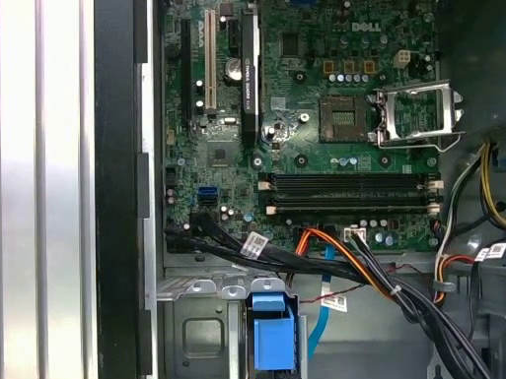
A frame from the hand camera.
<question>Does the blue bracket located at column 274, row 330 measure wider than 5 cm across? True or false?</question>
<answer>false</answer>
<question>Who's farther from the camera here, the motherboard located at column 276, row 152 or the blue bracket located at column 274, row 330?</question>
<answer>the motherboard</answer>
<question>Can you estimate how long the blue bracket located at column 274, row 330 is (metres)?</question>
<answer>0.040 m</answer>
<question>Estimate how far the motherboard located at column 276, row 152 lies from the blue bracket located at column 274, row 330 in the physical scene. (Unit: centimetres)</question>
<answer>18.9 cm</answer>
